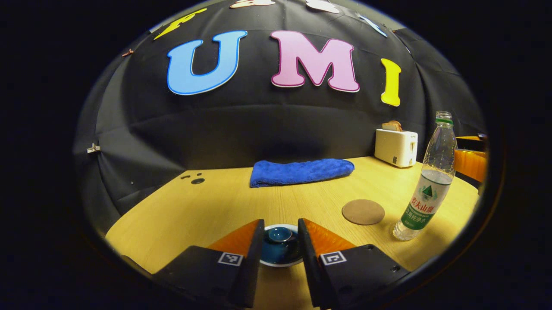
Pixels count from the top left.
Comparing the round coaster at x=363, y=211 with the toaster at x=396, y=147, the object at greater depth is the toaster.
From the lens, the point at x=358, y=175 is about 41.9 cm away.
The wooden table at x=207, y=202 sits 30.9 cm from the camera.
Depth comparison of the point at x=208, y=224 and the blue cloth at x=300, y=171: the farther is the blue cloth at x=300, y=171.
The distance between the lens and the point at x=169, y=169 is 50.7 cm.
